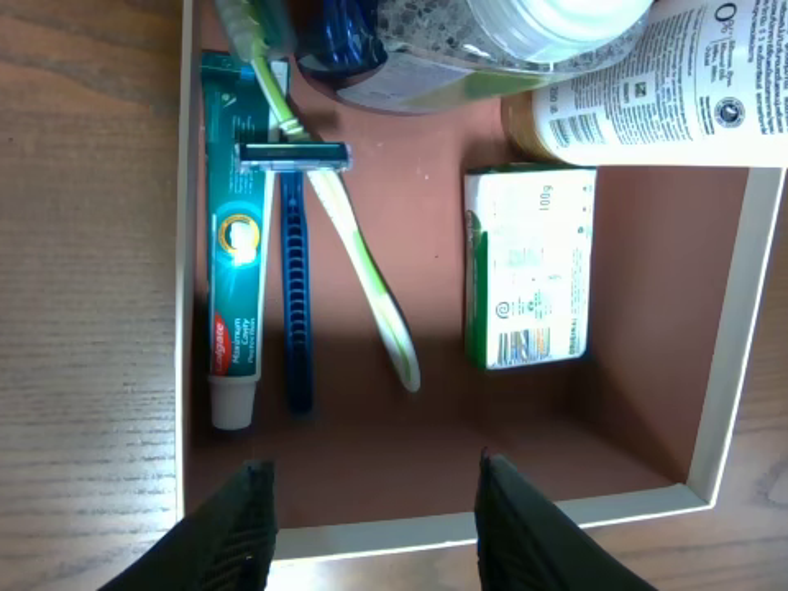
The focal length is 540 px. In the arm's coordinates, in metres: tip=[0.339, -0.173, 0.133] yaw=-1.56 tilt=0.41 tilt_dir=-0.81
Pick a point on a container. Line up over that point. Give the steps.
Container: pixel (747, 82)
Spot straight below the gripper: (265, 324)
Error right in the picture ≈ 0.109 m
Error up in the picture ≈ 0.081 m
Picture right, in the arm's axes = (cos(yaw), sin(yaw)) = (cos(-1.56), sin(-1.56)) = (0.011, -1.000)
Picture up, in the arm's axes = (-sin(yaw), cos(yaw)) = (1.000, 0.011)
Move = error right × picture right + error up × picture up = 0.109 × (0.011, -1.000) + 0.081 × (1.000, 0.011) = (0.082, -0.108) m
Goal = tip + move = (0.339, -0.173) + (0.082, -0.108) = (0.421, -0.281) m
Distance to move = √(0.082² + (-0.108)²) = 0.136 m
Lined up before moving (within 0.02 m)? 0.136 ≥ 0.02, so no
